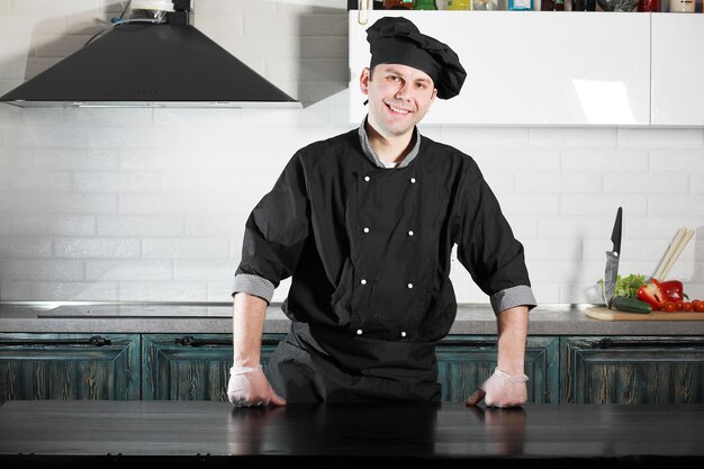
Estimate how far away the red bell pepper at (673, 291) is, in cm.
446.9
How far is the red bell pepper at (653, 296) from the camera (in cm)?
435.2
